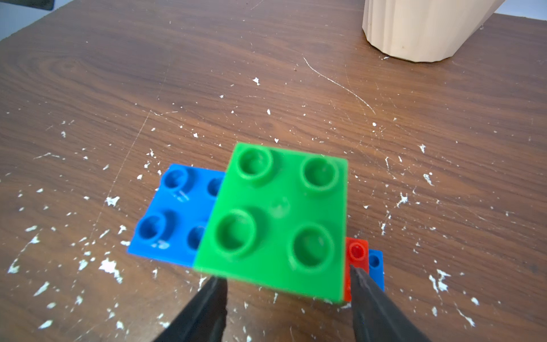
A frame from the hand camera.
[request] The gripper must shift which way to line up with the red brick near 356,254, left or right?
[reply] right
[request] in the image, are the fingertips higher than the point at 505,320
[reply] yes
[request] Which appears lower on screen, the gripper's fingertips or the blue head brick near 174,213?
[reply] the gripper's fingertips
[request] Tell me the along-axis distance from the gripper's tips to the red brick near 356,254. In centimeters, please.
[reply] 1.8
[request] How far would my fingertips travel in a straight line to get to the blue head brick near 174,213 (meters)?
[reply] 0.060
